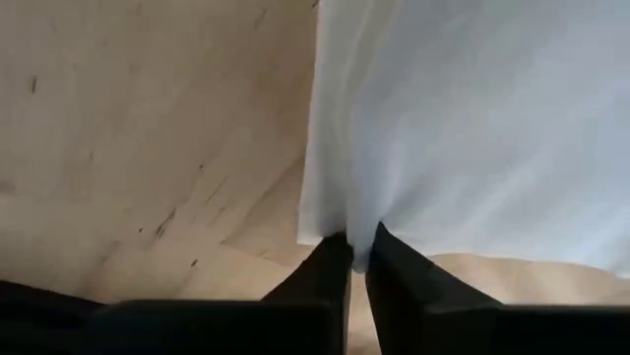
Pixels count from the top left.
1. I need to know: is pixel column 47, row 63 nearer the camera than pixel column 26, row 319 is? True or false?
True.
2. Which of pixel column 356, row 120 and pixel column 23, row 228 is the camera farther from? Answer in a sentence.
It's pixel column 23, row 228.
3. Who's farther from the camera here, pixel column 276, row 169 or pixel column 560, row 281? Answer in a sentence.
It's pixel column 560, row 281.
4. how far is it the cloth seen at column 463, row 128 to pixel column 23, row 228
Tell me briefly.
roughly 0.150 metres
5. What is the depth value of the cloth seen at column 463, row 128? Tell me briefly.
Around 0.093 metres.
